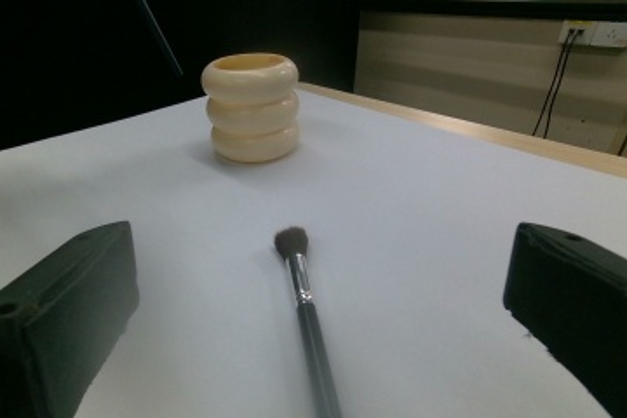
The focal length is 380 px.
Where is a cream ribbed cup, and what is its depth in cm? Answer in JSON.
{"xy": [248, 80], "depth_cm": 36.2}
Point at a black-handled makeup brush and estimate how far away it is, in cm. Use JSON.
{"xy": [291, 239], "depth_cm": 27.7}
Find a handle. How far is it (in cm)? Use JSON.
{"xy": [317, 361], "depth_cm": 19.7}
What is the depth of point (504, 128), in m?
1.389
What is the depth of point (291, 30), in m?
1.173
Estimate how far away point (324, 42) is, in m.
1.297
